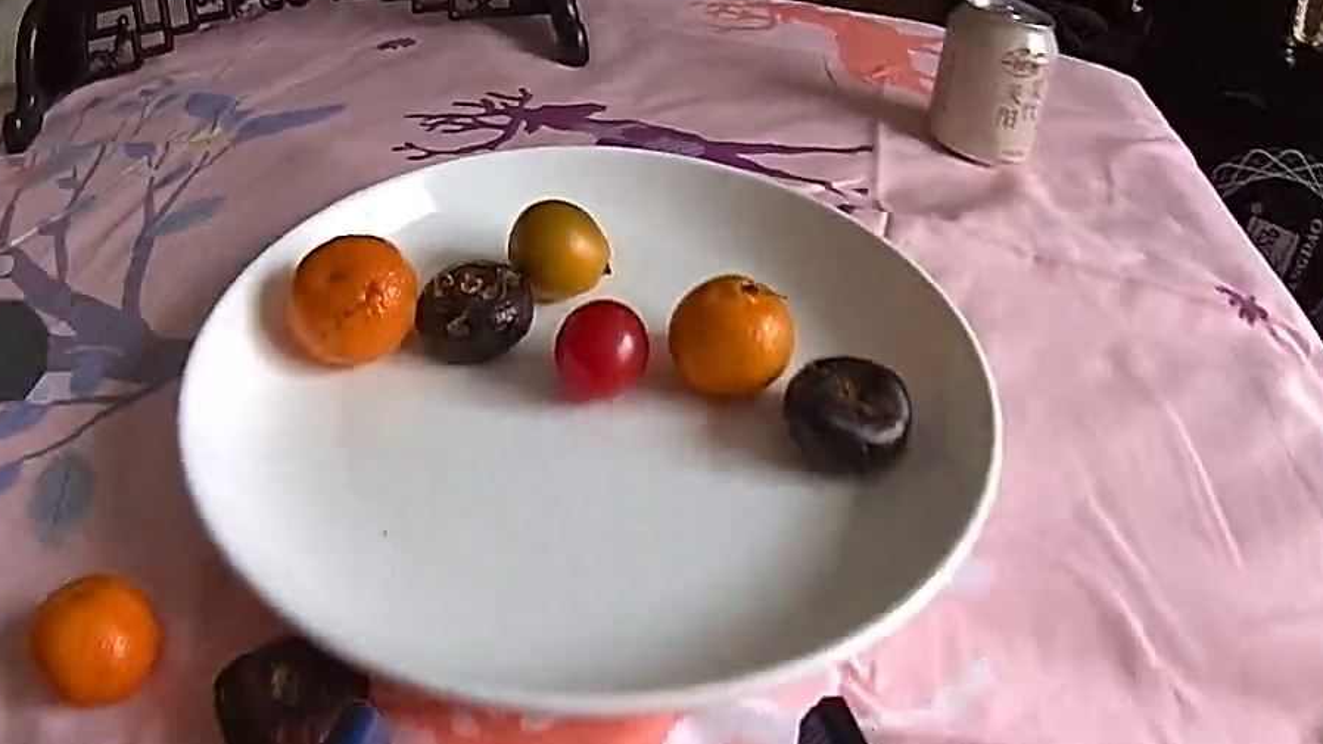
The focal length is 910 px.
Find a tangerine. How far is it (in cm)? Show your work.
Position in the image: (731, 329)
Edges: (676, 364), (788, 308)
Size in pixels = √((788 − 676)² + (364 − 308)²) = 125 px
Physical size ≈ 4.0 cm
Distance = focal length × physical size / size in pixels = 910 × 4.0 / 125 = 29.1 cm
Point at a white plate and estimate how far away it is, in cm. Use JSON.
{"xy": [469, 535], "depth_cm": 25.9}
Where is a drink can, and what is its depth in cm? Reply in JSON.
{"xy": [1001, 50], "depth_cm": 40.6}
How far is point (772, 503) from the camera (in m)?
0.269
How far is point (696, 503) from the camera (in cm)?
26.9
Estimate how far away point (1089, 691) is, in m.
0.226
